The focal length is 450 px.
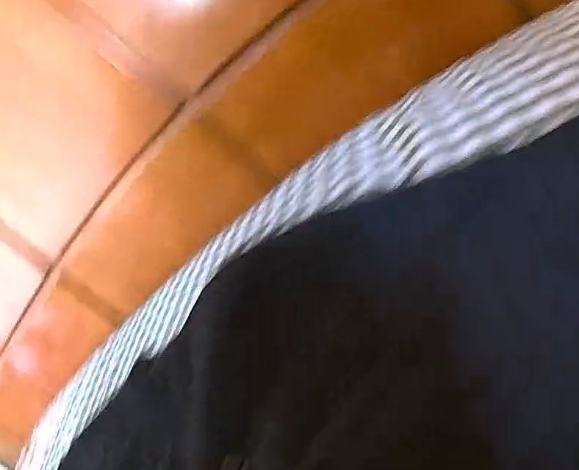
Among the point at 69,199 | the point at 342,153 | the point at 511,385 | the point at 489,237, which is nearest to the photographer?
the point at 511,385

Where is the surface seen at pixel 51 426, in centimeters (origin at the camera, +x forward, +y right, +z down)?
(64.0, -41.8, 30.1)

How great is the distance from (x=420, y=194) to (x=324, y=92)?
0.940 ft

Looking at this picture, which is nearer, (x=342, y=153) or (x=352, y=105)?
(x=342, y=153)

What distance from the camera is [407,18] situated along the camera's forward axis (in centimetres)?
45.0

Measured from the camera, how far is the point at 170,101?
0.53 meters

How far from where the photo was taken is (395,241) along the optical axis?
0.24 metres

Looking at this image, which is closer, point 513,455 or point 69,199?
point 513,455

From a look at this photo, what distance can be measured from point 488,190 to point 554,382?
0.410ft

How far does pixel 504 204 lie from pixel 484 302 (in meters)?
0.06

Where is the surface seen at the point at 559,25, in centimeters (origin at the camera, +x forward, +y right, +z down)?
(32.0, 23.0, -20.7)

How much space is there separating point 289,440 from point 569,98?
0.26 m

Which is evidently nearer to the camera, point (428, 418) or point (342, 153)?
point (428, 418)

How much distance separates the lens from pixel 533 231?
0.585 ft

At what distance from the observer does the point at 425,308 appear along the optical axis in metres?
0.19

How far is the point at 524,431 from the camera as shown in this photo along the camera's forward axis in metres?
0.12

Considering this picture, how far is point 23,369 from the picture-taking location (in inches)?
31.81

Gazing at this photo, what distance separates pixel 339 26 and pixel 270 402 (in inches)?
16.22

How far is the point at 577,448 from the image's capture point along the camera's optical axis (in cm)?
9.9

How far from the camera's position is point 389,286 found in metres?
0.22

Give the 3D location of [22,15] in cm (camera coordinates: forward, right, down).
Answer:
(46.0, -34.3, -31.1)

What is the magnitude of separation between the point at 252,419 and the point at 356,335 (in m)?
0.07

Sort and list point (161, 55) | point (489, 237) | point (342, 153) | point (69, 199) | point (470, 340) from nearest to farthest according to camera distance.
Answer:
point (470, 340) < point (489, 237) < point (342, 153) < point (161, 55) < point (69, 199)
